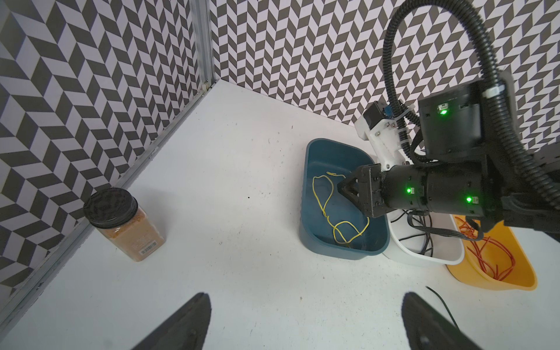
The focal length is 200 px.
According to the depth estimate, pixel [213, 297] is 28.8 cm from the camera.
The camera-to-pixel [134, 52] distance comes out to 35.7 cm.
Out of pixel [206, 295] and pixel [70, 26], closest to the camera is pixel [206, 295].
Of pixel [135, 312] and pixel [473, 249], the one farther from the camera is pixel [473, 249].
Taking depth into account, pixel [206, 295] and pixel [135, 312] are 26.5 cm apart.
